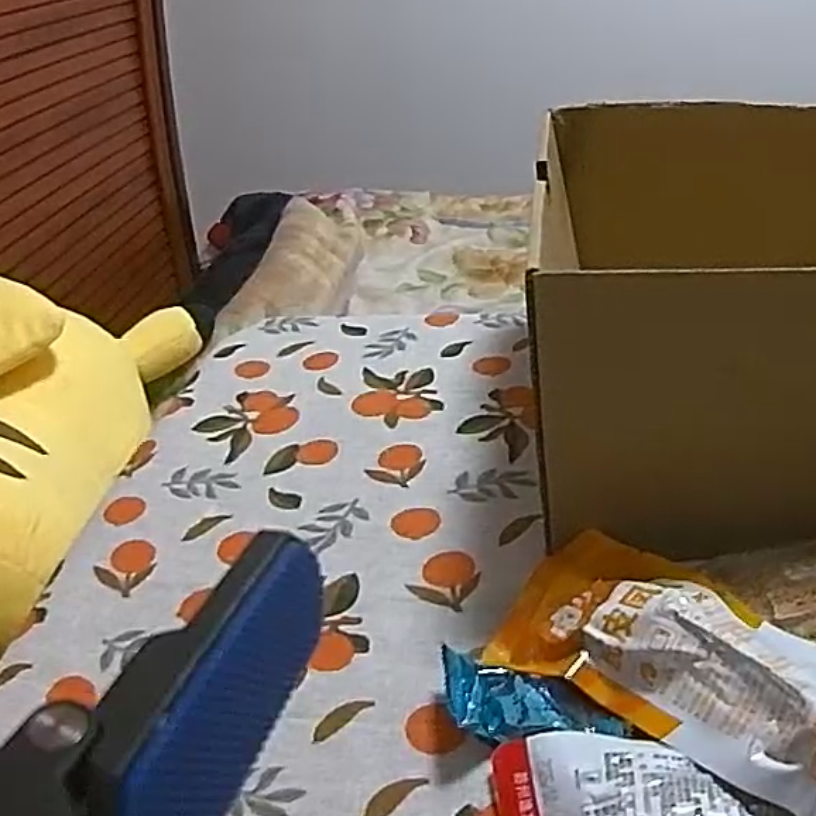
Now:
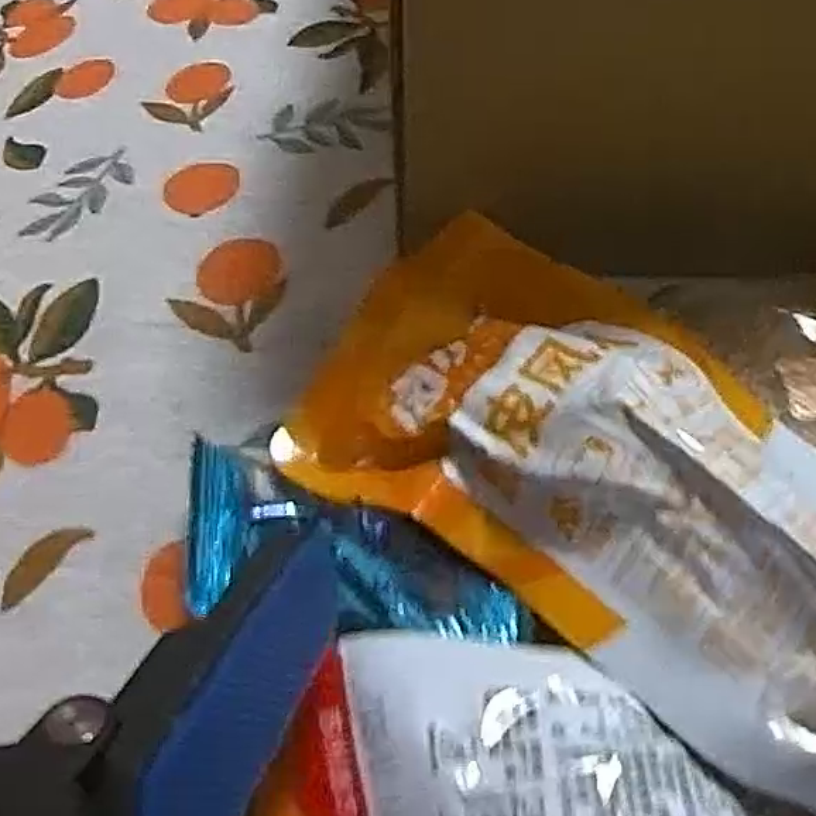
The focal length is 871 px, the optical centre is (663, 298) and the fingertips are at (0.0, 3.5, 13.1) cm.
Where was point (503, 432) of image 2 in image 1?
[612, 632]
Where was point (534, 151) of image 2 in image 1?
[622, 493]
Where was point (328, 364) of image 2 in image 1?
[511, 612]
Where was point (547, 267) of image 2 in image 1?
[637, 556]
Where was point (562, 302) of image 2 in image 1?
[645, 571]
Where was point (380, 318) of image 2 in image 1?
[540, 586]
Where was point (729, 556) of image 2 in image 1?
[731, 678]
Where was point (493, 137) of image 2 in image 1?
[599, 486]
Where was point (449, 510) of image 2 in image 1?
[585, 676]
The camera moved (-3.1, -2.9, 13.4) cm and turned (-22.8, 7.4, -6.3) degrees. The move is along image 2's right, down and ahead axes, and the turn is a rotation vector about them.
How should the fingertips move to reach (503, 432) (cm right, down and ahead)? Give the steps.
Match in image 1: (612, 632)
Lens distortion: too large to triangulate
Depth ≈ 14.2 cm
Right of the camera = (x - centre x) × depth / focal length = (503 - 663) × 14.2 / 871 = -2.6 cm
Down from the camera = (y - centre y) × depth / focal length = (432 - 298) × 14.2 / 871 = 2.2 cm
From the fingertips = (right, down, depth) - fingertips = (-2.6, 2.2, 14.2) - (0.0, 3.5, 13.1) = (-2.6, -1.3, 1.1) cm
Between the fingers? maybe
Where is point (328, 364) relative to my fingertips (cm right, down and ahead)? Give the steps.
Match in image 1: (511, 612)
Lens distortion: too large to triangulate
Depth ≈ 15.9 cm
Right of the camera ≈ -6.5 cm
Down from the camera ≈ 1.3 cm
From the fingertips = (right, down, depth) - fingertips = (-6.5, 1.3, 15.9) - (0.0, 3.5, 13.1) = (-6.5, -2.2, 2.8) cm
Between the fingers? no
